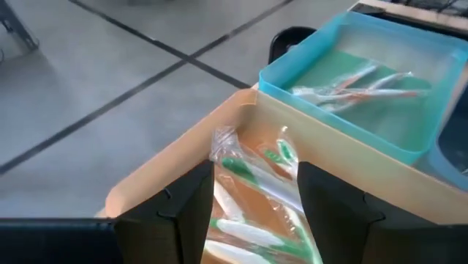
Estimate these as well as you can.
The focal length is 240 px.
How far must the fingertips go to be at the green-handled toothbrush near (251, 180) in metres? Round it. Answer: 0.14 metres
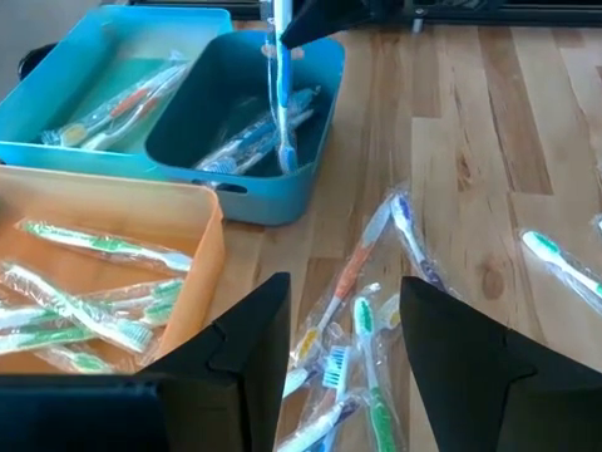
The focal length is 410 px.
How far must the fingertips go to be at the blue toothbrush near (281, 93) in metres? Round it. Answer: 0.26 metres
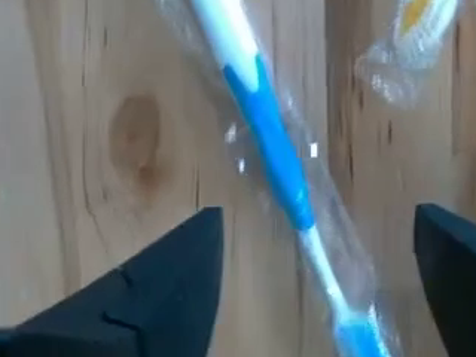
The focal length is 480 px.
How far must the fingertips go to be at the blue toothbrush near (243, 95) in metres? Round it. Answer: 0.06 metres
